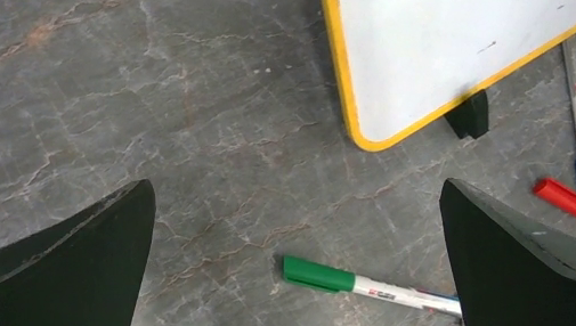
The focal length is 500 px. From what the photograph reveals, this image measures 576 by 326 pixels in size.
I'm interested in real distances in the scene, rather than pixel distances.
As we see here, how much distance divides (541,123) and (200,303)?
0.26 meters

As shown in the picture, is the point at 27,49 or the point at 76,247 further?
the point at 27,49

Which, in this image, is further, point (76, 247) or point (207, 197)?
point (207, 197)

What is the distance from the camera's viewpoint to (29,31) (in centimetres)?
28.5

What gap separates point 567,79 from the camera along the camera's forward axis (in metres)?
0.35

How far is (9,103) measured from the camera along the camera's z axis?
276 mm

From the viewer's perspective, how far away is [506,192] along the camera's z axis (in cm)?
32.5

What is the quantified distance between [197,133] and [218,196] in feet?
0.13

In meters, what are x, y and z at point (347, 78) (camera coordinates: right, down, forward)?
(0.030, -0.043, 0.249)

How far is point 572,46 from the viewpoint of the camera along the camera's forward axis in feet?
1.16

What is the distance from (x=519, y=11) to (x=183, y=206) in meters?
0.23

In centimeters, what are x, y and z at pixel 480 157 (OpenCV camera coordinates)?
(12.9, -0.4, 32.7)

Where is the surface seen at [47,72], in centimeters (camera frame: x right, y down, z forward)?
(-13.7, -5.2, 28.3)

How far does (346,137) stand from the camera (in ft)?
1.02

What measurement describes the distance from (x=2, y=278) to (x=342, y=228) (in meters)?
0.24

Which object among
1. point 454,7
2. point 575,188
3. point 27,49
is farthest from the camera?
point 575,188

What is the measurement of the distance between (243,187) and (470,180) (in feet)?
0.49

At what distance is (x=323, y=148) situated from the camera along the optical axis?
30.6 centimetres

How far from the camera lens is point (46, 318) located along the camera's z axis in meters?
0.09

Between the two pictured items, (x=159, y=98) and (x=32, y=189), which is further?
(x=159, y=98)

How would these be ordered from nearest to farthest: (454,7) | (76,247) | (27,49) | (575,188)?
(76,247) < (454,7) < (27,49) < (575,188)

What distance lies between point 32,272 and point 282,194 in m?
0.22

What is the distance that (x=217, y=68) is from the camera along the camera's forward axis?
30.3 cm
